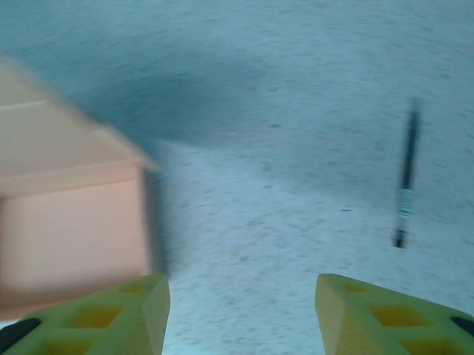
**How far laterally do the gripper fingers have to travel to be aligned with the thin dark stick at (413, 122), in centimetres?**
right: 16.9 cm

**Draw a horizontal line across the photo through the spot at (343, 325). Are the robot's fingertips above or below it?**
above

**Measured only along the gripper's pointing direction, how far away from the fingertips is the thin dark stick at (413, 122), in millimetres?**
209 mm

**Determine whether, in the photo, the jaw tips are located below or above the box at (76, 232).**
below

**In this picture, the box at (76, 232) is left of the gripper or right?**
left

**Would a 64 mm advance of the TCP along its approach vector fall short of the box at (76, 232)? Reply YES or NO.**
YES

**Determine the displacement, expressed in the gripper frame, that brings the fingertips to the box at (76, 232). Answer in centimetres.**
left: 14.7 cm, down: 8.5 cm and forward: 14.3 cm

